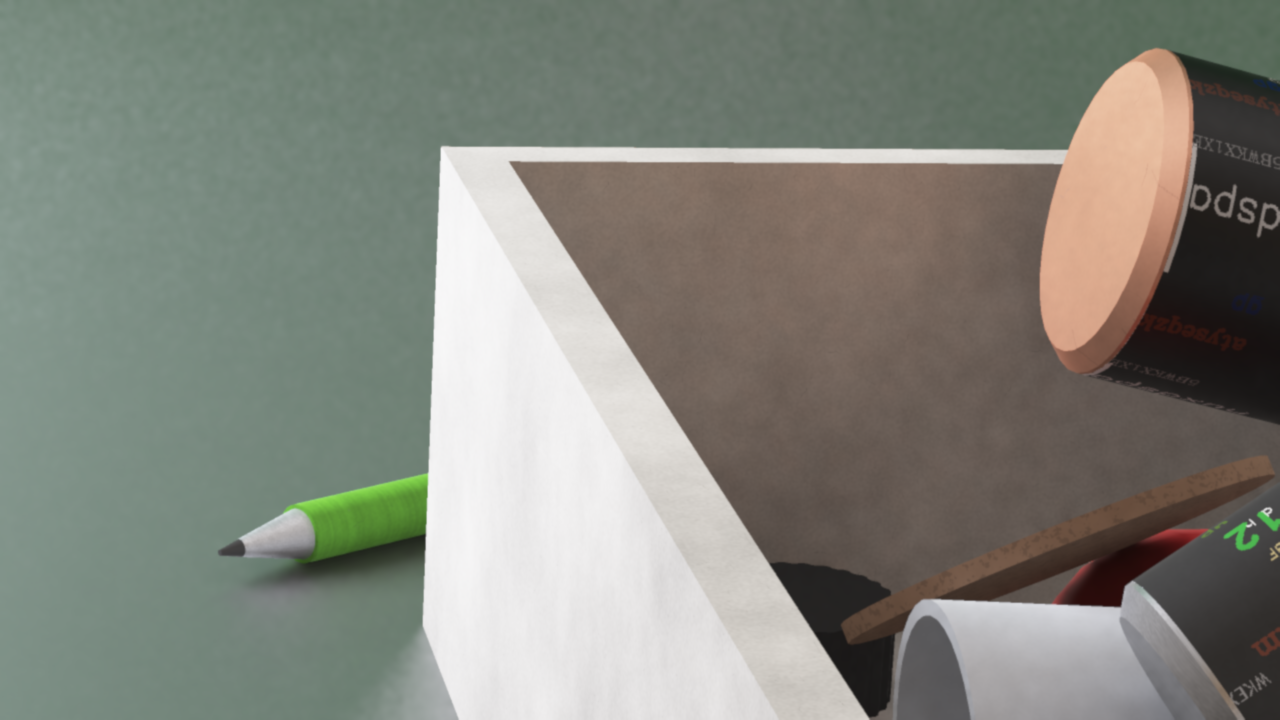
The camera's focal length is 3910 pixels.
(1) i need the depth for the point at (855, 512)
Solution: Its depth is about 95.2 centimeters.
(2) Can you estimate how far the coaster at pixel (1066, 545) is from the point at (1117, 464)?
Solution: Best guess: 22.8 centimeters.
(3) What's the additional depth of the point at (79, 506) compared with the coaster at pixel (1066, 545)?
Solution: The point at (79, 506) sits 28.9 centimeters further back.
